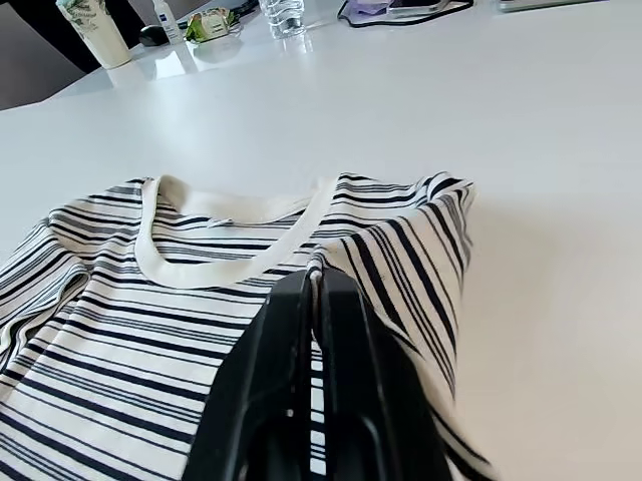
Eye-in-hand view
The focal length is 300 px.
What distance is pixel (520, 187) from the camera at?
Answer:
Its depth is about 20.6 cm.
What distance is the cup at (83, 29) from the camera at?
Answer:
Its depth is about 64.9 cm.
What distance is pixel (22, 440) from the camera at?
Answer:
Its depth is about 15.0 cm.
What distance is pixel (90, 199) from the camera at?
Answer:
Its depth is about 25.8 cm.
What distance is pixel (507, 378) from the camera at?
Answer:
Its depth is about 13.7 cm.
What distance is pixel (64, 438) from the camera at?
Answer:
Its depth is about 14.6 cm.
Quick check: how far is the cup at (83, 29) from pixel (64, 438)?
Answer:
About 86.5 cm.
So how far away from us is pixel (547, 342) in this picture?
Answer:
Looks like 14.2 cm.
